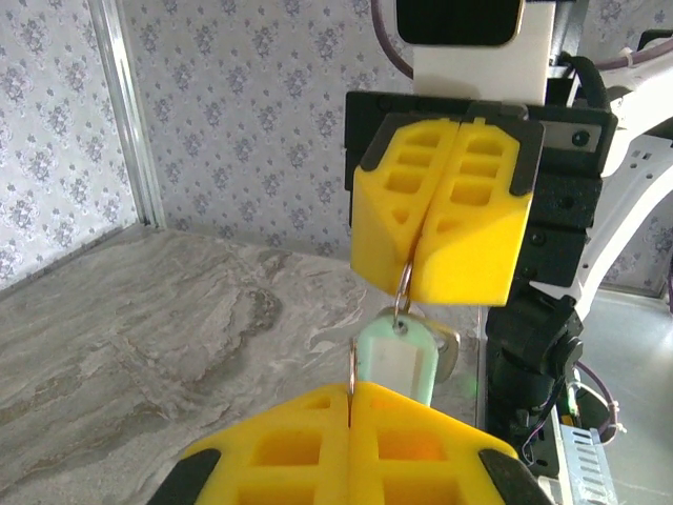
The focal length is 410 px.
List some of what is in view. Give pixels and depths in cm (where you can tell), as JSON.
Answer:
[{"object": "silvery key", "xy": [449, 352]}, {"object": "keyring", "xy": [351, 363]}, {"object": "mint-green tag", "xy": [394, 363], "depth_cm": 11.3}, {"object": "small ring", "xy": [402, 289]}]

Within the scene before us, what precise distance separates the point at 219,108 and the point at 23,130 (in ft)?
1.043

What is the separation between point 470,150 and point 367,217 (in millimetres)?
42

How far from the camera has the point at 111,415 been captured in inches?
17.80

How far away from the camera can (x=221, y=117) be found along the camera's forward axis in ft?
2.608

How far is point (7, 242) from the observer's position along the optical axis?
0.662 metres

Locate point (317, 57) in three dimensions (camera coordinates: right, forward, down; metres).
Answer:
(-0.041, 0.692, -0.330)

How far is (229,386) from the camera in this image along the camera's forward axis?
49.3 centimetres

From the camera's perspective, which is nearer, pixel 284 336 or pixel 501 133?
pixel 501 133

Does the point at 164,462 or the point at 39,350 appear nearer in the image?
the point at 164,462

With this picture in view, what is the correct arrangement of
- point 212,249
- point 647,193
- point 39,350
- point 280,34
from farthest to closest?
point 212,249 → point 280,34 → point 39,350 → point 647,193

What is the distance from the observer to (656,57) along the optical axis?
0.333 meters

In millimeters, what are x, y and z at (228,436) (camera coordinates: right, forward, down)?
(-19, 68, 30)

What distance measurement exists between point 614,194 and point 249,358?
0.451 m

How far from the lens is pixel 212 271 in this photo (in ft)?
2.345

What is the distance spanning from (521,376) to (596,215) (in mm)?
181

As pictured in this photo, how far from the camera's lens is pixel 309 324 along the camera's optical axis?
23.58 inches

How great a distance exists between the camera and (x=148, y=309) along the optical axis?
0.617 m
